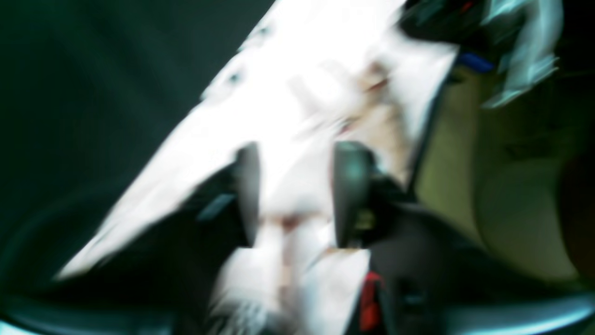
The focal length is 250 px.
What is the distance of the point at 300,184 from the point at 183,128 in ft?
0.352

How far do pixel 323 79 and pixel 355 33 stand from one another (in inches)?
2.76

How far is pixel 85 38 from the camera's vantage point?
0.183m

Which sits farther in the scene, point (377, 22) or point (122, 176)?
point (377, 22)

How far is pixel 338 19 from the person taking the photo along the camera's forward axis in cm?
26.3

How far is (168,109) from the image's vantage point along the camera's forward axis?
200 millimetres

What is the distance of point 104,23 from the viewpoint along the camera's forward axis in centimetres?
18.8

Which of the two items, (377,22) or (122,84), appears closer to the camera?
(122,84)

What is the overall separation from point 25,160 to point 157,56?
0.377 ft

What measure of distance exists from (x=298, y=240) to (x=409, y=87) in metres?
0.209

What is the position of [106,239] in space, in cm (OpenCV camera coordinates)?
(-14.0, 4.9, 17.8)

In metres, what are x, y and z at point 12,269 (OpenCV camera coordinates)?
(-0.190, 0.065, 0.160)

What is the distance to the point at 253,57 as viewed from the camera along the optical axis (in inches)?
8.97

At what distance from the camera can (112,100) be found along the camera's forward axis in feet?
0.613

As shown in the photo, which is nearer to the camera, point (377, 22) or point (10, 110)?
point (10, 110)

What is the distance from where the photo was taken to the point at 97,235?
0.581 feet

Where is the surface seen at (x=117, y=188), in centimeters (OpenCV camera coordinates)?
(-13.6, 1.3, 18.4)

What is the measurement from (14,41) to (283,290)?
267mm

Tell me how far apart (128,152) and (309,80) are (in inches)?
6.50

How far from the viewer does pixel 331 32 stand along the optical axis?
0.850 feet

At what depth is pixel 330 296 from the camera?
0.225 metres
